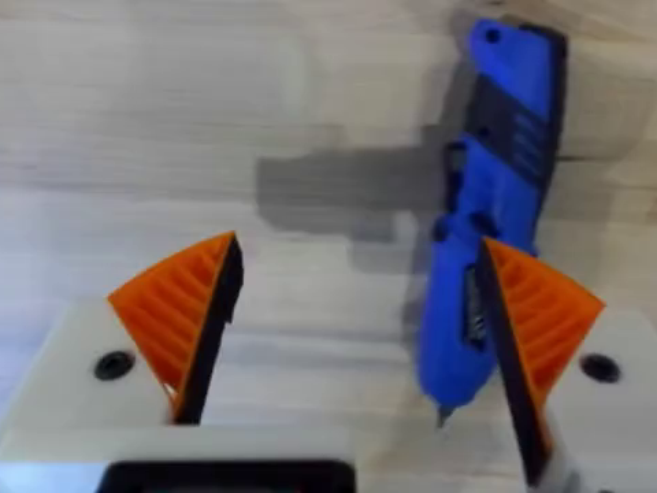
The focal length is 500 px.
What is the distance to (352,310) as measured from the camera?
0.303 meters

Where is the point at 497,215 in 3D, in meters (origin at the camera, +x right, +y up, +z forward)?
(0.081, 0.015, 0.236)

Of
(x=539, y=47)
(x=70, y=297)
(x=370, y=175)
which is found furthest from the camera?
(x=70, y=297)

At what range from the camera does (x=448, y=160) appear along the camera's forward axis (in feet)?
0.838

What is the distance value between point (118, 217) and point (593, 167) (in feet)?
0.872

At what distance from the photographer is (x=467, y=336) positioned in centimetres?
25.5

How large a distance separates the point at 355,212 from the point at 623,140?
146mm

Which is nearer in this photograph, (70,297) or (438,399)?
(438,399)

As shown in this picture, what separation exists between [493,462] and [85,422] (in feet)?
0.935

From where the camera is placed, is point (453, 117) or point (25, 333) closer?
point (453, 117)

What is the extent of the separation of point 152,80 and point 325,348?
0.599 feet

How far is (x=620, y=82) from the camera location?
24.4cm

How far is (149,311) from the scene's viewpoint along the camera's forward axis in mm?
171

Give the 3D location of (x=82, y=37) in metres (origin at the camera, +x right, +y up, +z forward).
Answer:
(-0.126, 0.108, 0.262)

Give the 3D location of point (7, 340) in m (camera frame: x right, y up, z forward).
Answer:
(-0.207, -0.060, 0.332)

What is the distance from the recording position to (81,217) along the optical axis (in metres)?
0.297

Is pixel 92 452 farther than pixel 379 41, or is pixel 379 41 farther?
pixel 379 41

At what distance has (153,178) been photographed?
0.285 metres

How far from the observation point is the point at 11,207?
0.979ft

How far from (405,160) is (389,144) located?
0.041ft

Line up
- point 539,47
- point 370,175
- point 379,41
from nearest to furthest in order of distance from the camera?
1. point 539,47
2. point 379,41
3. point 370,175

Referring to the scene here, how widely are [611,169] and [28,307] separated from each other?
1.160ft

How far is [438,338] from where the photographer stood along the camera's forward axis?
10.31 inches
